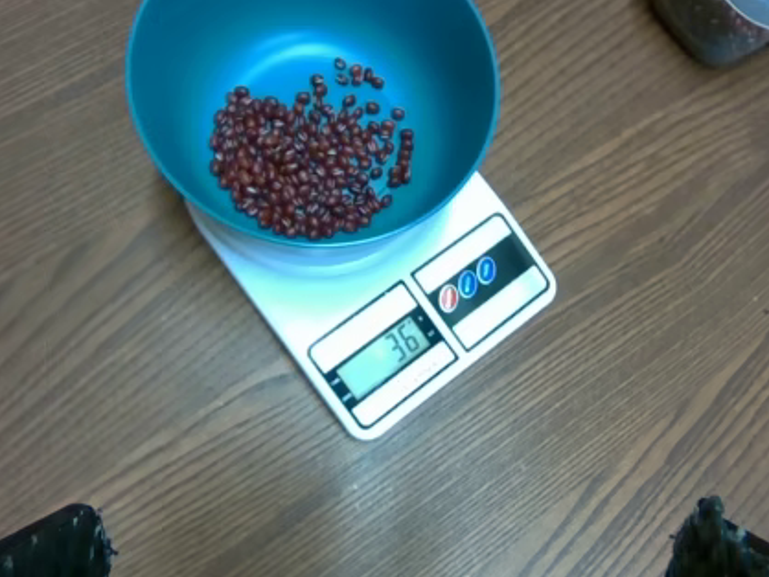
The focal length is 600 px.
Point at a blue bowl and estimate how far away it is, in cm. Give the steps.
Location: (177, 70)
Edges: (135, 122), (495, 122)
Apparent size = 495 - 135 = 360 px
Physical size: about 15.8 cm
Depth = focal length * physical size / apparent size = 600 * 15.8 / 360 = 26.3 cm
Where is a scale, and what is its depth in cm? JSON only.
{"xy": [517, 311], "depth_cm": 34.9}
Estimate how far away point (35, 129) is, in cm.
34.6
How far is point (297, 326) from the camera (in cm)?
32.1
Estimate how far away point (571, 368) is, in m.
0.362
